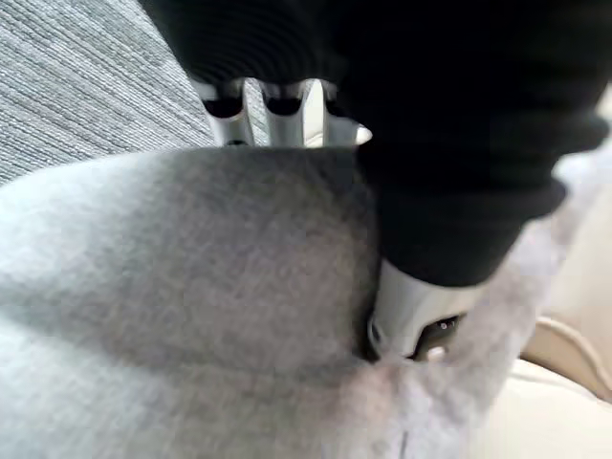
### depth from camera for the spot at pixel <223, 389>
I need it in m. A rough figure will do. Answer in a sentence.
The image puts the spot at pixel <223, 389> at a depth of 0.09 m.

### depth from camera for the spot at pixel <236, 210>
I need it in m. A rough figure will do. Answer in a sentence.
The image puts the spot at pixel <236, 210> at a depth of 0.09 m.

### depth from camera for the spot at pixel <173, 15>
I need it in m. A rough figure will do. Answer in a sentence.
The image puts the spot at pixel <173, 15> at a depth of 0.06 m.

### depth from camera for the spot at pixel <303, 80>
I need it in m. A rough figure will do. Answer in a sentence.
The image puts the spot at pixel <303, 80> at a depth of 0.07 m.

### depth from camera for the spot at pixel <197, 326>
I need it in m. A rough figure will do. Answer in a sentence.
The image puts the spot at pixel <197, 326> at a depth of 0.09 m.

### depth from camera for the spot at pixel <33, 413>
I need it in m. A rough figure will do. Answer in a sentence.
The image puts the spot at pixel <33, 413> at a depth of 0.08 m.

